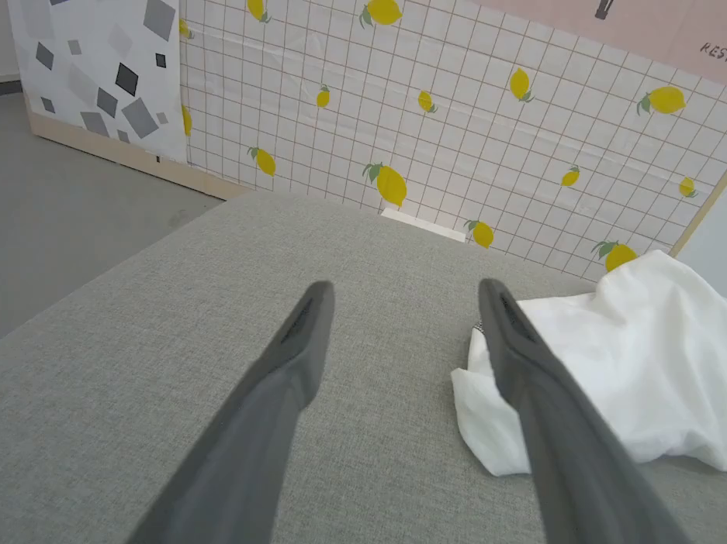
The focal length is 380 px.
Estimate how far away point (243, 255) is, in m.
0.34
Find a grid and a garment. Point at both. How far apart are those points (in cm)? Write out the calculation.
Grid: at (483, 153), depth ≈ 87.3 cm
Garment: at (697, 392), depth ≈ 24.6 cm
Gap in the image plane ≈ 34.2 cm
Depth gap = 87.3 − 24.6 = 62.7 cm
Straight-line distance = √(gap in the image plane² + depth gap²) = √(34.2² + 62.7²) = 71.4 cm
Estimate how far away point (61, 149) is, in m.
1.16
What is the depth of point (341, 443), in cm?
20.3
